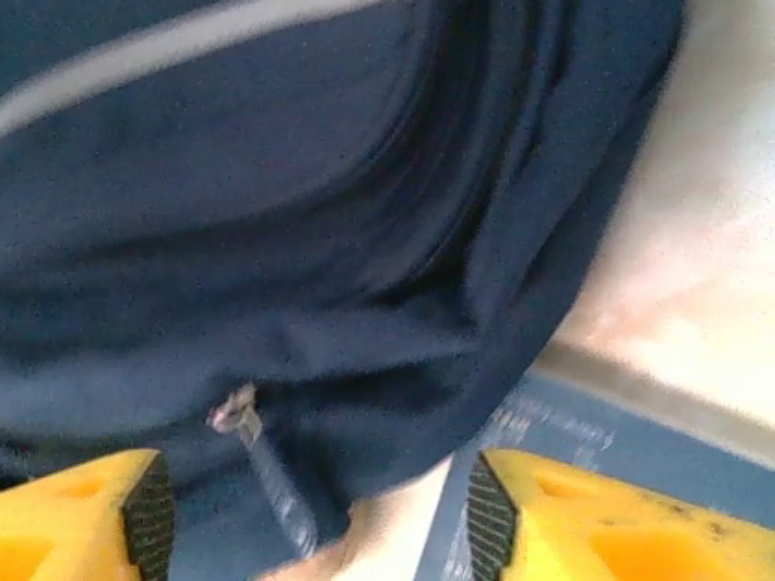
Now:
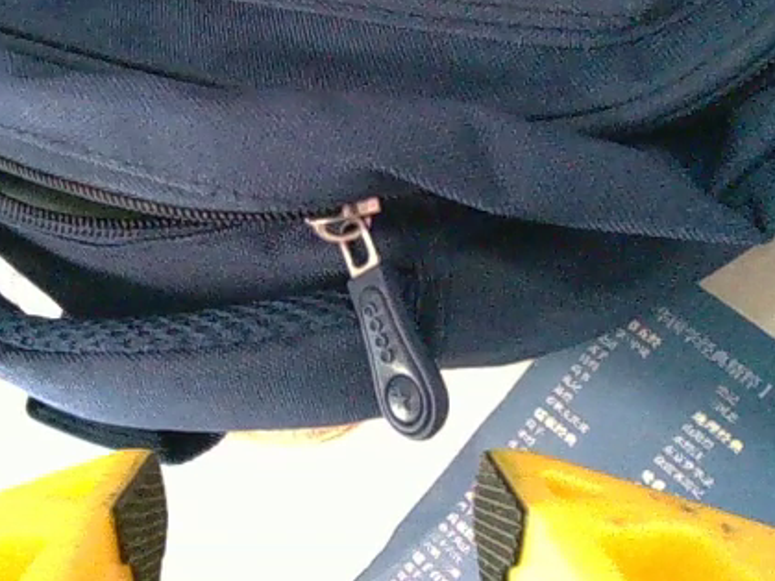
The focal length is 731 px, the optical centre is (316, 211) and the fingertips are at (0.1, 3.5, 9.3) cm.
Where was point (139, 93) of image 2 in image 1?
[90, 361]
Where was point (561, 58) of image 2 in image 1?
[344, 256]
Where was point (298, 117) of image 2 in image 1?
[177, 348]
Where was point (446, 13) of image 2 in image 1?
[264, 250]
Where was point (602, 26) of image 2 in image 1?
[363, 226]
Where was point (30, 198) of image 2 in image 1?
[46, 454]
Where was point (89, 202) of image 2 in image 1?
[75, 447]
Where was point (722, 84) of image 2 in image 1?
[444, 234]
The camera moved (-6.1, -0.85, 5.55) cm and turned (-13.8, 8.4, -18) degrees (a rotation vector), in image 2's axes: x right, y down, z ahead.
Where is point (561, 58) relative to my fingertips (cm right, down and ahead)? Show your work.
In image 1: (344, 256)
Lens distortion: small
Corrected for the turn = (344, 256) rotated by (13.8, -8.4, 18) degrees = (250, 70)
Disparity in x = 250 - 561 = -311 px
Pixels from centre = 250 - 316 = -66 px
Depth = (focal length · move right - pixels from centre · move ahead) / disparity = (731 · (-6.1) - (-66) · 5.55) / (-311) = (-4459.1 - (-366.3)) / (-311) = -4092.8 / (-311) = 13.2 cm
Right of the camera = (x - centre x) · depth / focal length = (561 - 316) · 13.2 / 731 = 4.4 cm
Down from the camera = (y - centre y) · depth / focal length = (58 - 211) · 13.2 / 731 = -2.8 cm
Offset = (right, down, depth) - fingertips = (4.4, -2.8, 13.2) - (0.1, 3.5, 9.3) = (4.3, -6.3, 3.9) cm
Between the fingers? no
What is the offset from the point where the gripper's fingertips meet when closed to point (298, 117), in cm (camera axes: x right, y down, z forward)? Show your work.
In image 1: (177, 348)
Lens distortion: small
Corrected for the turn = (177, 348) rotated by (13.8, -8.4, 18) degrees = (56, 106)
Disparity in x = 56 - 298 = -242 px
Pixels from centre = 56 - 316 = -260 px
Depth = (focal length · move right - pixels from centre · move ahead) / disparity = (731 · (-6.1) - (-260) · 5.55) / (-242) = (-4459.1 - (-1443)) / (-242) = -3016.1 / (-242) = 12.5 cm
Right of the camera = (x - centre x) · depth / focal length = (298 - 316) · 12.5 / 731 = -0.3 cm
Down from the camera = (y - centre y) · depth / focal length = (117 - 211) · 12.5 / 731 = -1.6 cm
Offset = (right, down, depth) - fingertips = (-0.3, -1.6, 12.5) - (0.1, 3.5, 9.3) = (-0.4, -5.1, 3.2) cm
Between the fingers? no
